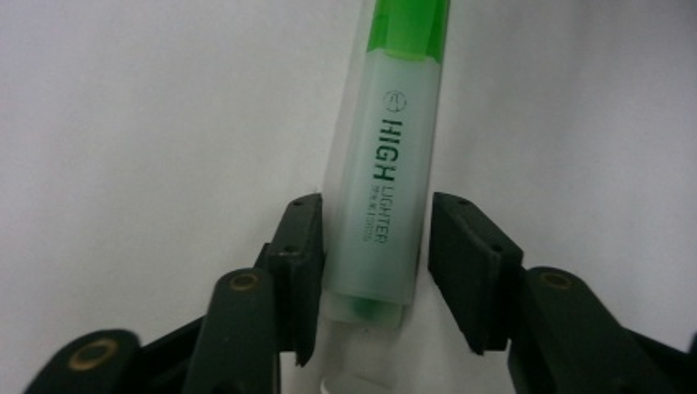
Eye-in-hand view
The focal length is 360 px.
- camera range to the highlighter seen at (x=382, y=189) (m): 0.10
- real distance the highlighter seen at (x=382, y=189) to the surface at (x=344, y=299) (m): 0.03
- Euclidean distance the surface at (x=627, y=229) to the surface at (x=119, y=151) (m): 0.17
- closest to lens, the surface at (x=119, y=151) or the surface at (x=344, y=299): surface at (x=344, y=299)
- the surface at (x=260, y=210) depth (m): 0.12
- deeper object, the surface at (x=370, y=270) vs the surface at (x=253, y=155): surface at (x=253, y=155)
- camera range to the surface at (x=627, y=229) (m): 0.12
